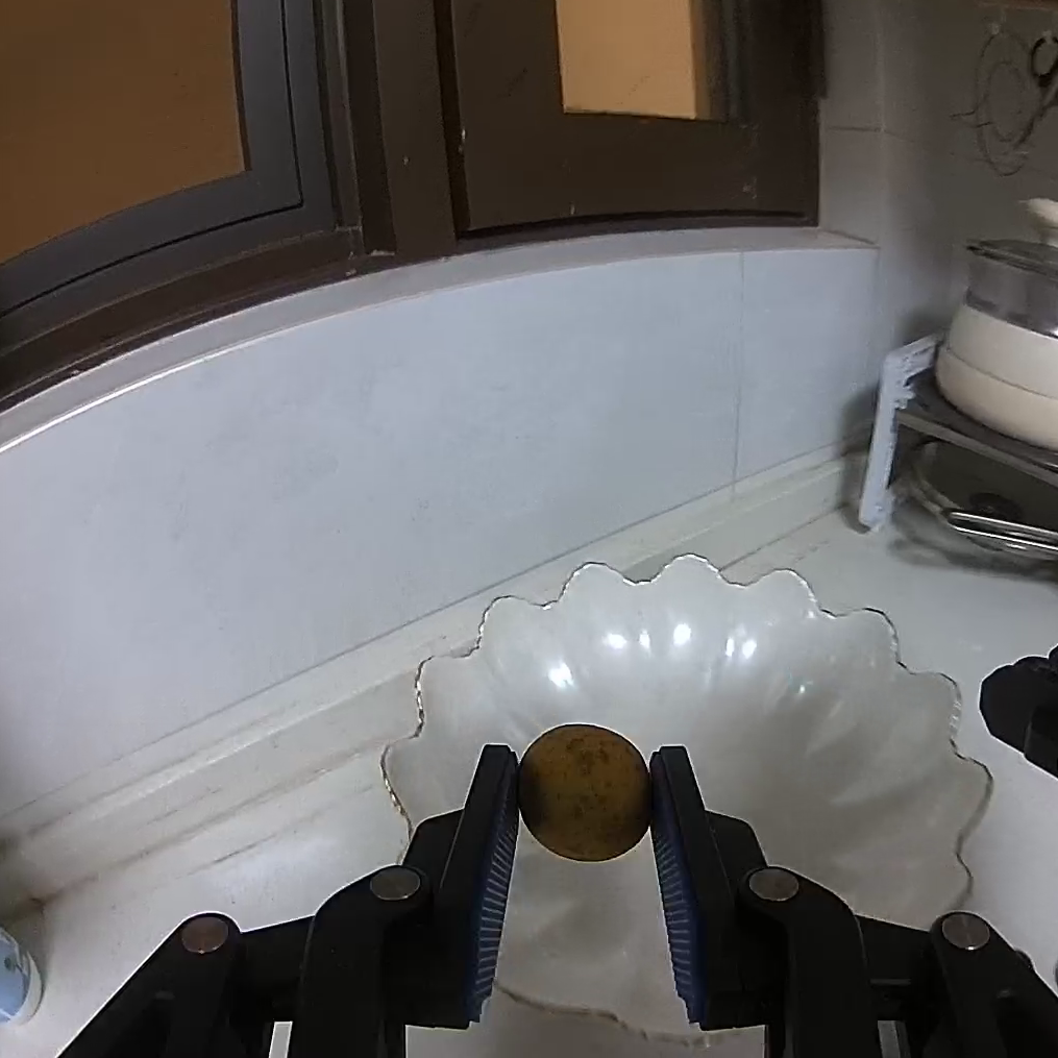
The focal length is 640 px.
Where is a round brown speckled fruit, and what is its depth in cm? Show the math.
Location: (581, 774)
Edge pixels: (584, 724), (584, 860)
Span in the image = 860 - 724 = 136 px
Actual span: about 2.5 cm
Depth = focal length * actual span / span in the image = 640 * 2.5 / 136 = 11.8 cm
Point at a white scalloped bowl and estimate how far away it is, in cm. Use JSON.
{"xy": [801, 718], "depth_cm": 35.2}
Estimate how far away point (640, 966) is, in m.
0.247
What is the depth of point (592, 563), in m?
0.392
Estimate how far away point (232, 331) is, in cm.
25.3
